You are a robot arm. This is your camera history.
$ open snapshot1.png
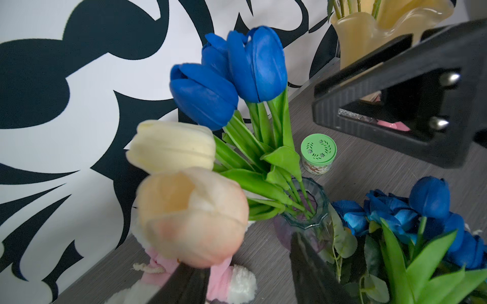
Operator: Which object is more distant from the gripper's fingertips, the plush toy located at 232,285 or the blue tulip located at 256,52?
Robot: plush toy
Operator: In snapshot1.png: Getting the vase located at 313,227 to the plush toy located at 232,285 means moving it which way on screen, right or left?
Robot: left
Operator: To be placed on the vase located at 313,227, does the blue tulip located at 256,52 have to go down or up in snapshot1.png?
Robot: down
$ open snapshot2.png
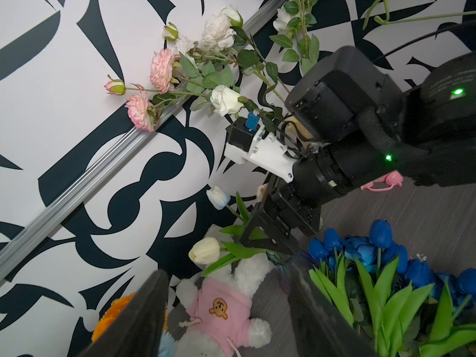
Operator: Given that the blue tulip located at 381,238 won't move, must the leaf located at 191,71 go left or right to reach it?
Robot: right
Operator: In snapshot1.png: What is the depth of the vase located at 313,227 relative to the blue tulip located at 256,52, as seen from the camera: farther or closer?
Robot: farther
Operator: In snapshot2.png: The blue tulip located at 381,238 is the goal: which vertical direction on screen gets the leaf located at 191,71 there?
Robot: down
